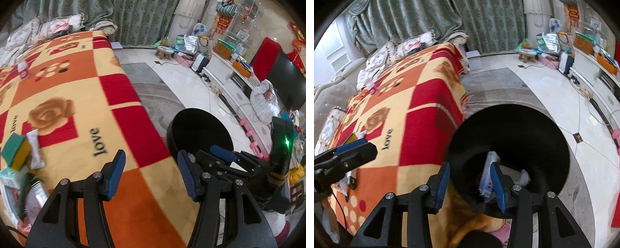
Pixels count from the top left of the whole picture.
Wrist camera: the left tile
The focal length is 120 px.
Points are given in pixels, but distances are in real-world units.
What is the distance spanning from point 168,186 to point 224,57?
5.476 feet

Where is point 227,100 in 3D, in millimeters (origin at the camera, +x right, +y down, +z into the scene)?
(1030, -336, 1329)

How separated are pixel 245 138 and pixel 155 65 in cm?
149.3

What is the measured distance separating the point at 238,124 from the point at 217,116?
38.0 centimetres

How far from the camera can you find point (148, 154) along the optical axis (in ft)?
0.671

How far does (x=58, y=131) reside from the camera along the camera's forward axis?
0.592ft

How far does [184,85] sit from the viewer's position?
1313 mm

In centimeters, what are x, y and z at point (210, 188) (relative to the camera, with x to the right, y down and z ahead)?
(3.8, 4.1, 6.1)

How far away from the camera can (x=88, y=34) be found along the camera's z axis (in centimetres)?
57.5

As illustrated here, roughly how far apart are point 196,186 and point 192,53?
2.068 metres

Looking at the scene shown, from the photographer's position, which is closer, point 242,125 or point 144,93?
point 144,93

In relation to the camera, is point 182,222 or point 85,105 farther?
point 85,105

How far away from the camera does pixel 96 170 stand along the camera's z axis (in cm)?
16.5

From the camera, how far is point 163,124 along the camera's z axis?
2.910ft

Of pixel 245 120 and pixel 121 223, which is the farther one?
pixel 245 120

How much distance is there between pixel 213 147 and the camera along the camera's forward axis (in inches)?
8.39

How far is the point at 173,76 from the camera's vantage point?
136.8 centimetres
